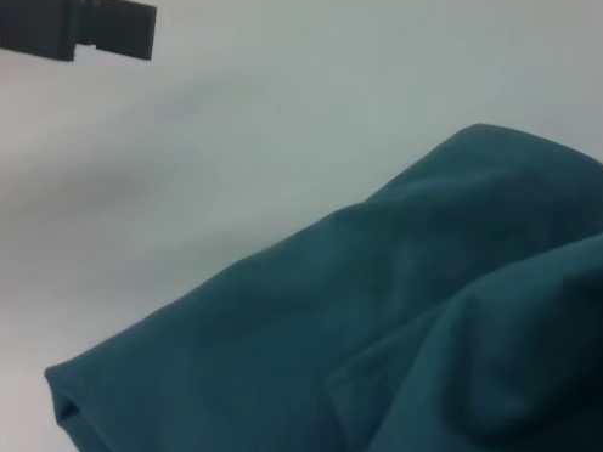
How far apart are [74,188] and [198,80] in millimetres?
96

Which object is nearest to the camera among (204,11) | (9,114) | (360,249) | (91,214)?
(360,249)

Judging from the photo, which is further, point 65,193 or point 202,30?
point 202,30

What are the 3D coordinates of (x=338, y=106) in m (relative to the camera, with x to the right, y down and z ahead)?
(0.020, -0.064, 0.392)

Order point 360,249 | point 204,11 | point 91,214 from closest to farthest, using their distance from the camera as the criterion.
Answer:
point 360,249, point 91,214, point 204,11

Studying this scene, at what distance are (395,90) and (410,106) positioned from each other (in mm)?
16

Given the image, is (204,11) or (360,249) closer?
(360,249)

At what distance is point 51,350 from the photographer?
0.298 m

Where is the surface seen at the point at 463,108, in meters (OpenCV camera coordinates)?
(0.086, -0.062, 0.388)

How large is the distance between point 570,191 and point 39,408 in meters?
0.221

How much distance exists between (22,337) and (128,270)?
4.9 cm

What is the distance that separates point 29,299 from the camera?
31.5 cm

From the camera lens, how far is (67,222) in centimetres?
34.3

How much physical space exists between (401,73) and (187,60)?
12.1cm

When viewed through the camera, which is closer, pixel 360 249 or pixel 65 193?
pixel 360 249

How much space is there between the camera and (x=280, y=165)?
36.4 cm

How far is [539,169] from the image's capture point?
0.973 ft

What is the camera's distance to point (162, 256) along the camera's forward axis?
328mm

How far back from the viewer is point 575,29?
1.427 feet

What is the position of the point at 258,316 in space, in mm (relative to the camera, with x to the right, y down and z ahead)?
(-15, 31, 254)

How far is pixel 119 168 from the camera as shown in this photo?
366 millimetres

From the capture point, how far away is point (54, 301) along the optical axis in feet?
1.029

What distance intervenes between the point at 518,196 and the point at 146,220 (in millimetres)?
166
